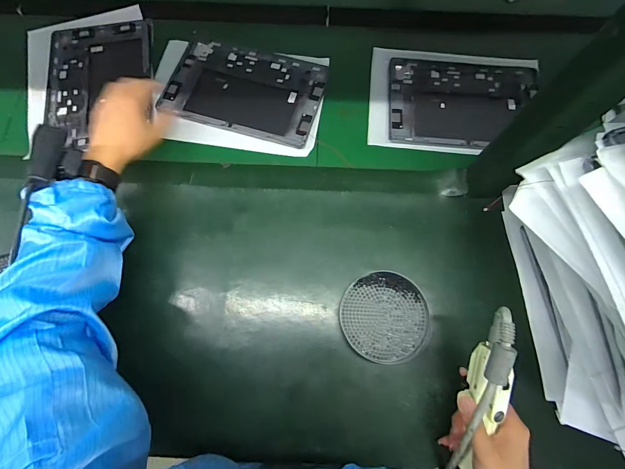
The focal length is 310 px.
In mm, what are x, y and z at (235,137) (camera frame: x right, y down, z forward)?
(-121, -152, 490)

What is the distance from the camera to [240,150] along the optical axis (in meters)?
0.484

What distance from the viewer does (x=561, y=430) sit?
1.220ft

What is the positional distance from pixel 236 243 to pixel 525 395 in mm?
435

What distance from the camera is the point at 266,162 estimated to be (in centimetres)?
48.0

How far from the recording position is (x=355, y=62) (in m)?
0.552

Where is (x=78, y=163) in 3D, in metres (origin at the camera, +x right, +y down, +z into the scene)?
(-0.263, -0.080, 0.352)

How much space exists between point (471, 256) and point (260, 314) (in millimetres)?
298

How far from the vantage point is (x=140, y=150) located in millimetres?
421

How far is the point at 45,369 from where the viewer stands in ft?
0.786

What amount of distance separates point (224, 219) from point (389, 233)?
0.787 ft

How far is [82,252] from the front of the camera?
32.1 cm

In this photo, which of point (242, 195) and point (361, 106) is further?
point (361, 106)

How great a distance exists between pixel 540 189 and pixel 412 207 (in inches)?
6.23

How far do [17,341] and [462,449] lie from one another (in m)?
0.421

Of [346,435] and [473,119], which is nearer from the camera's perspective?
[346,435]

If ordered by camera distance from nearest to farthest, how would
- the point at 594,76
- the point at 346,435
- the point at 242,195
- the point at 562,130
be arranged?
the point at 594,76 → the point at 562,130 → the point at 346,435 → the point at 242,195

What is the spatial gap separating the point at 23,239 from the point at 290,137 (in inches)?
13.89

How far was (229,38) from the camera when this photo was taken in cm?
57.4

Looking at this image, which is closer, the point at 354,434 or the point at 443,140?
the point at 354,434

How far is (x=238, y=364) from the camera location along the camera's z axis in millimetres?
397

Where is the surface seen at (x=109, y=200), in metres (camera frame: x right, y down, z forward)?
(-0.236, -0.039, 0.363)

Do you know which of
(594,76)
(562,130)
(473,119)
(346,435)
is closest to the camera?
(594,76)
